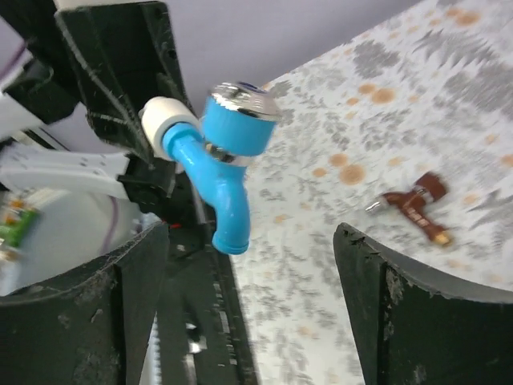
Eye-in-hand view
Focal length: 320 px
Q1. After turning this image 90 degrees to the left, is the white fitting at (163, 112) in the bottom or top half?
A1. bottom

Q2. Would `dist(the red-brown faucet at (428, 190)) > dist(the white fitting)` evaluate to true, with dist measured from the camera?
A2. yes

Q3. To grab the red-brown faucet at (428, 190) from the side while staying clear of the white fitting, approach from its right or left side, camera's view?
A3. right

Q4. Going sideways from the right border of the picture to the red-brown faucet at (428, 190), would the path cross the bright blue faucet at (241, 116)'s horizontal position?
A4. no

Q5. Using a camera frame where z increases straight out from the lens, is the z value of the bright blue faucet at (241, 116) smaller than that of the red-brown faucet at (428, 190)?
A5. yes

